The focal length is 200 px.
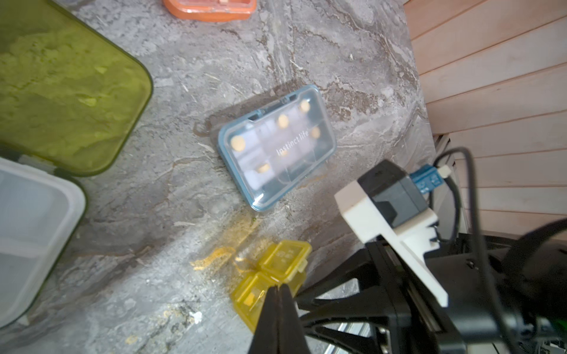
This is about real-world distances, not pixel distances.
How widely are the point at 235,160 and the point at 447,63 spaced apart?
0.511 metres

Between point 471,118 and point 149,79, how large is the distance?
1.937ft

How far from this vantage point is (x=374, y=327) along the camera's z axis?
141 mm

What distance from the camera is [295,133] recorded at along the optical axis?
6.64 inches

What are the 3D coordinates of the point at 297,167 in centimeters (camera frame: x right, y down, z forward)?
(1.6, -1.1, 17.2)

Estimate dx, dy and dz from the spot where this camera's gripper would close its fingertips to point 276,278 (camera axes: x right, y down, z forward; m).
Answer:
(-0.002, 0.018, 0.054)

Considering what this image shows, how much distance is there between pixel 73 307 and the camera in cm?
10.8

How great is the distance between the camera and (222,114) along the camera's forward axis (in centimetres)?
15.8

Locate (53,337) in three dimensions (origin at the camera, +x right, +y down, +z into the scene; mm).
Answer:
(-118, 77, 104)

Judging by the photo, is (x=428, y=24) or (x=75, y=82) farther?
(x=428, y=24)

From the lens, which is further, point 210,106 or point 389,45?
point 389,45

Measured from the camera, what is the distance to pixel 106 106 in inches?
4.56

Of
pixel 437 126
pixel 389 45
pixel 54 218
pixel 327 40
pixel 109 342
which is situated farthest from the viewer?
pixel 437 126

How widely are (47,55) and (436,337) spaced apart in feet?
0.850

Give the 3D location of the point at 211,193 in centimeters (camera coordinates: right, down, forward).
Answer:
(-5.2, 0.9, 15.2)

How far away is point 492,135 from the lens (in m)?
0.423

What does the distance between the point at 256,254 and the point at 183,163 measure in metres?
0.092

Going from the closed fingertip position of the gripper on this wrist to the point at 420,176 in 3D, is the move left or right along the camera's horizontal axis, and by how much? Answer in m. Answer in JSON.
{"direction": "right", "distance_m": 0.092}

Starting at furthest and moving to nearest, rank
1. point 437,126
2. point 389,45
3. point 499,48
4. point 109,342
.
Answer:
point 437,126 > point 499,48 > point 389,45 > point 109,342

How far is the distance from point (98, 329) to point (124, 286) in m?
0.023

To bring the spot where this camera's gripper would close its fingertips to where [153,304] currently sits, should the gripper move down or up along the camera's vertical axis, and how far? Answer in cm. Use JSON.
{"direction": "down", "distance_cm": 2.5}

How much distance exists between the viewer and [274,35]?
187 mm

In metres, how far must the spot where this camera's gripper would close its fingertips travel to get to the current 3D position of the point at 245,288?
0.074

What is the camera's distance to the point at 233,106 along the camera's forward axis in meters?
0.163

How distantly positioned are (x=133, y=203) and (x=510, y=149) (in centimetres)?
65.3

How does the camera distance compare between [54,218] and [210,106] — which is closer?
[54,218]

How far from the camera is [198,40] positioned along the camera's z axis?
14.7 centimetres
